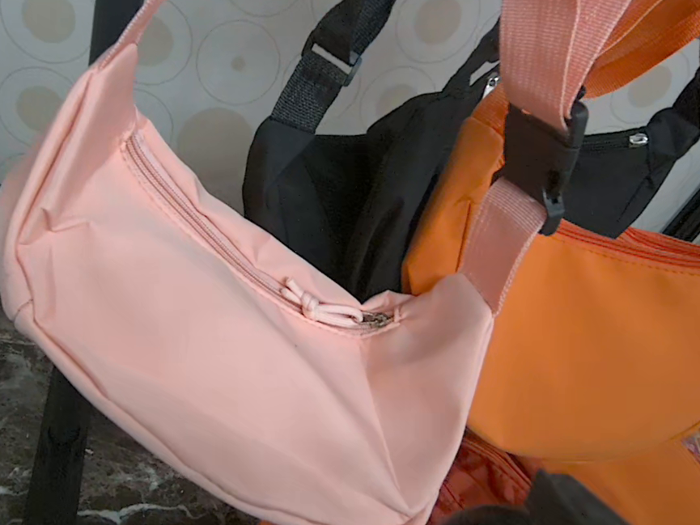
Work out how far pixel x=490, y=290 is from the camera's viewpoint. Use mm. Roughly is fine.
300
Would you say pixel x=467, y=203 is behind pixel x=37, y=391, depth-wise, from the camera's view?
no
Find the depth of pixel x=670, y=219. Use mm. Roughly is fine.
1001
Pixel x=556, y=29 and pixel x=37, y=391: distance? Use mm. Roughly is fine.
478
